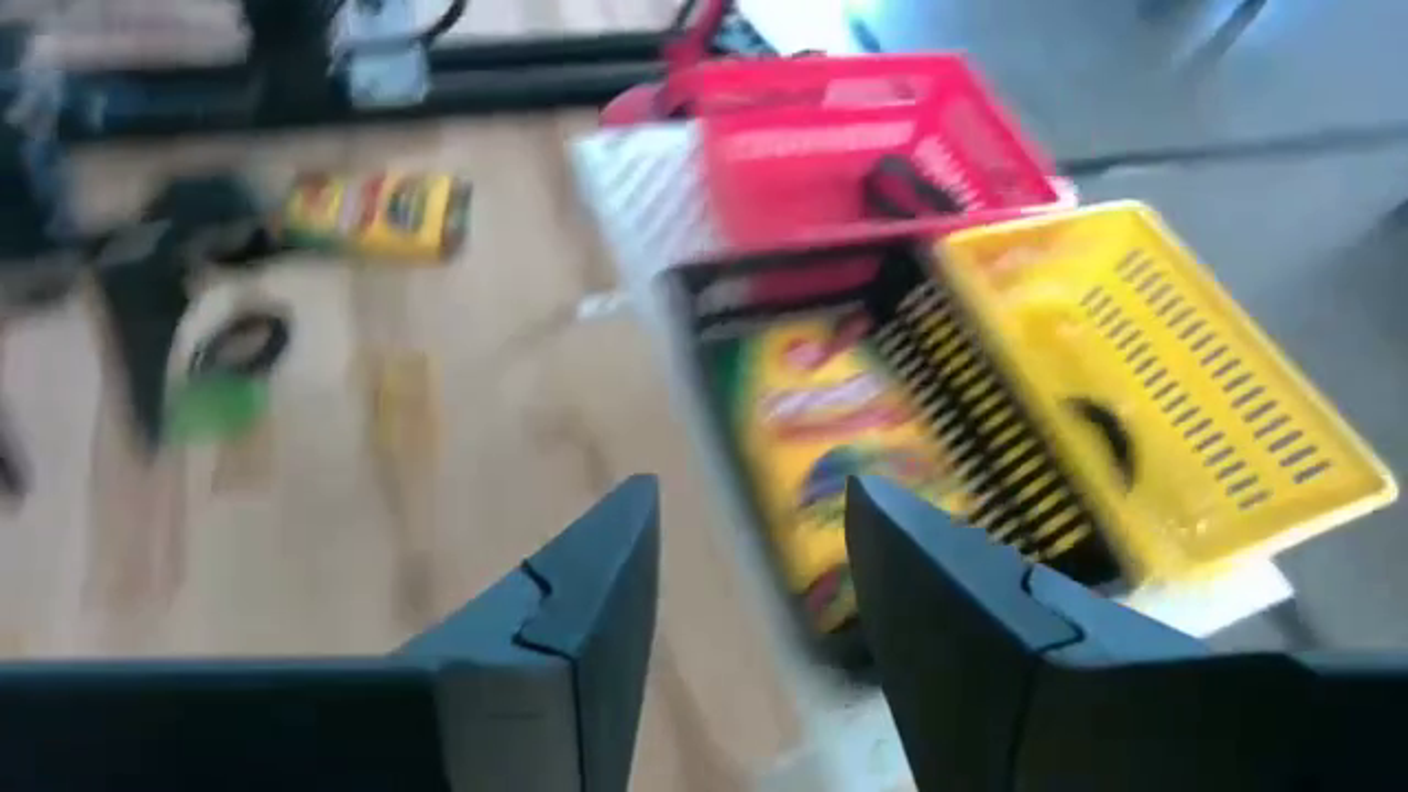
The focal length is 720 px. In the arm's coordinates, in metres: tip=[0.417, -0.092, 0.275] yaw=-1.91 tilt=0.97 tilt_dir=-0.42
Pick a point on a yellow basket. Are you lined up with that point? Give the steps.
Yellow basket: at (1219, 465)
Going straight down, the gripper lands at: (658, 769)
Error right in the picture ≈ 0.217 m
Error up in the picture ≈ 0.094 m
Picture right, in the arm's axes = (cos(yaw), sin(yaw)) = (cos(-1.91), sin(-1.91)) = (-0.333, -0.943)
Picture up, in the arm's axes = (-sin(yaw), cos(yaw)) = (0.943, -0.333)
Move = error right · picture right + error up · picture up = 0.217 · (-0.333, -0.943) + 0.094 · (0.943, -0.333) = (0.016, -0.236) m
New position = tip + move = (0.417, -0.092) + (0.016, -0.236) = (0.433, -0.328) m
Distance to move = √(0.016² + (-0.236)²) = 0.237 m
Lined up (within 0.02 m)? 0.237 ≥ 0.02, so no
